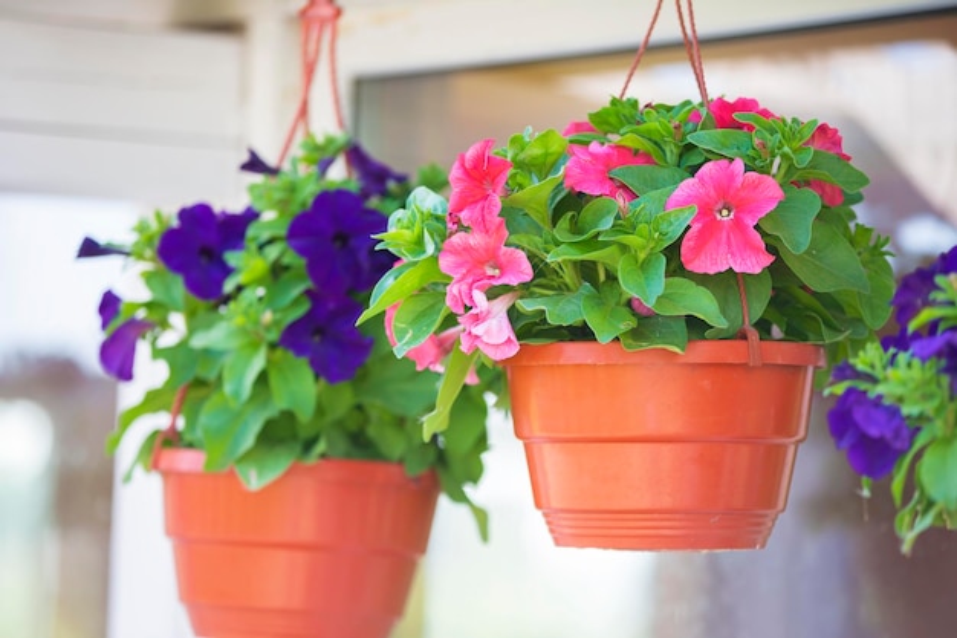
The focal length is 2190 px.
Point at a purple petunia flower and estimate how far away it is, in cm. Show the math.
Location: (340, 242)
Opposite edges: (320, 193), (358, 289)
Apparent span = sqrt((358 - 320)**2 + (289 - 193)**2) = 103 px
Actual span ~ 8.2 cm
Distance = focal length * actual span / apparent span = 2190 * 8.2 / 103 = 174.3 cm
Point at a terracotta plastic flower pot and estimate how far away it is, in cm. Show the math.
Location: (662, 439)
Opposite edges: (522, 439), (806, 433)
Apparent span = sqrt((806 - 522)**2 + (439 - 433)**2) = 284 px
Actual span ~ 19.3 cm
Distance = focal length * actual span / apparent span = 2190 * 19.3 / 284 = 148.8 cm
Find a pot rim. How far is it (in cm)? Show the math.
Location: (662, 355)
Opposite edges: (500, 361), (821, 352)
Apparent span = sqrt((821 - 500)**2 + (361 - 352)**2) = 321 px
Actual span ~ 21.5 cm
Distance = focal length * actual span / apparent span = 2190 * 21.5 / 321 = 146.7 cm
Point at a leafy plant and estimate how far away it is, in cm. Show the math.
Location: (636, 240)
Opposite edges: (379, 282), (884, 240)
Apparent span = sqrt((884 - 379)**2 + (282 - 240)**2) = 507 px
Actual span ~ 33.9 cm
Distance = focal length * actual span / apparent span = 2190 * 33.9 / 507 = 146.4 cm
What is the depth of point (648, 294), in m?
1.41
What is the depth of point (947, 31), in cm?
196.2
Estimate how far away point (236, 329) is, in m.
1.74
